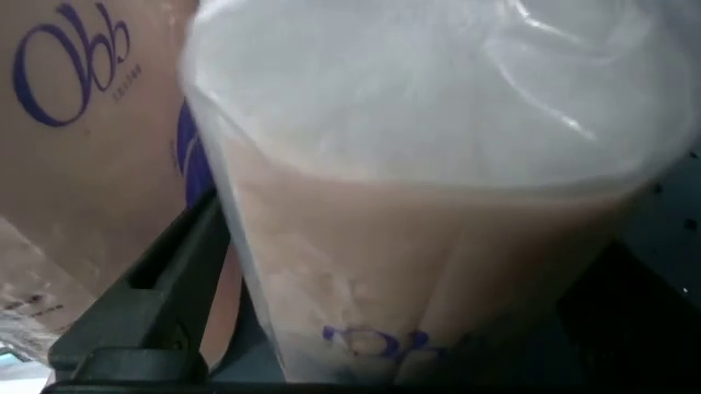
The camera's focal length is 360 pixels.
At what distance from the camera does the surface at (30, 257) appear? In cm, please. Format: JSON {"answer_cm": 10.4}
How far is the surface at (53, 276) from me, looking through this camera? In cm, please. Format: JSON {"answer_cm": 10.8}
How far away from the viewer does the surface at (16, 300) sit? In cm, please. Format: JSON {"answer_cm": 11.0}
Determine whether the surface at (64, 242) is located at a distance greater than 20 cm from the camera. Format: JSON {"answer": false}
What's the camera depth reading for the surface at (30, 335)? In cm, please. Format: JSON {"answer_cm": 12.0}
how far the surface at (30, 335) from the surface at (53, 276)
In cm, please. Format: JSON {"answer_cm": 3.1}
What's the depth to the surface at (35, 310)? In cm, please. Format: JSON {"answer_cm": 11.3}
